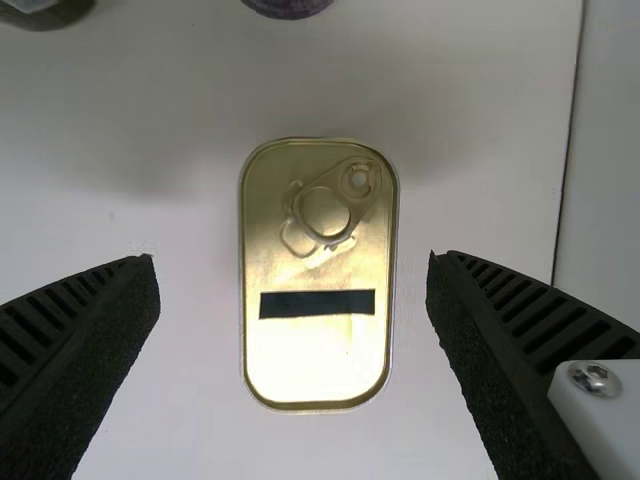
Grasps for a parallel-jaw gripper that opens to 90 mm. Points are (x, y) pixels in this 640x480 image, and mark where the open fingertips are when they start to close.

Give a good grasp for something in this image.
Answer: [[221, 274], [404, 272]]

